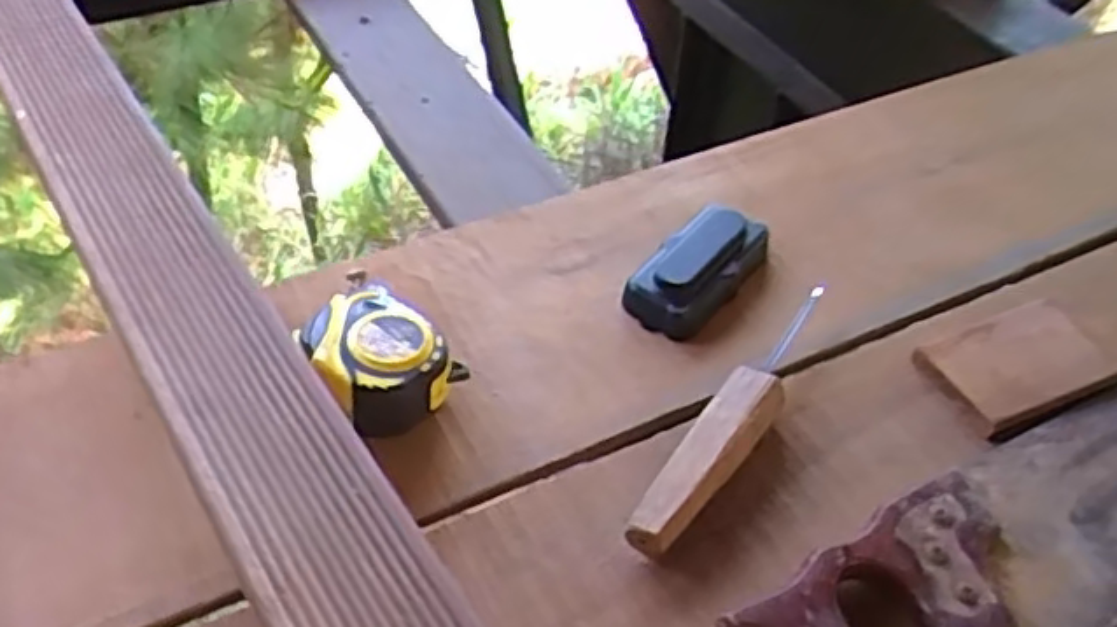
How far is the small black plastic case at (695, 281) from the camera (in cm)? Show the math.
Edge pixels: (747, 217), (643, 327)
Real size across the view: about 9.4 cm
Size in pixels = sqrt((747 - 643)^2 + (327 - 217)^2) = 151 px
Focal length: about 1020 px
Depth = focal length * real size / size in pixels = 1020 * 9.4 / 151 = 63.5 cm
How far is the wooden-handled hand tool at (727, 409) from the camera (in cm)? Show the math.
Edge pixels: (823, 290), (631, 546)
Real size across the view: about 17.2 cm
Size in pixels = sqrt((823 - 631)^2 + (546 - 290)^2) = 320 px
Depth = focal length * real size / size in pixels = 1020 * 17.2 / 320 = 54.8 cm
